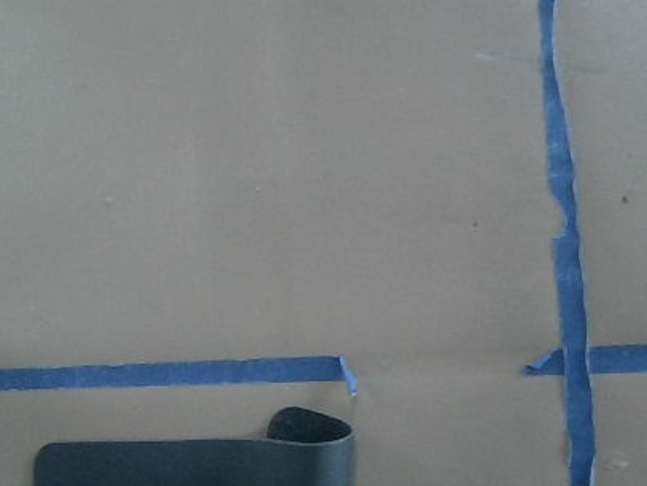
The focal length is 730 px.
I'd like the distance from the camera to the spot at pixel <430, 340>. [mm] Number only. 281
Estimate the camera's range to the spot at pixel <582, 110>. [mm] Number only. 269
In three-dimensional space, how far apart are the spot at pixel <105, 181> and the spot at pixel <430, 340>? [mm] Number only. 159
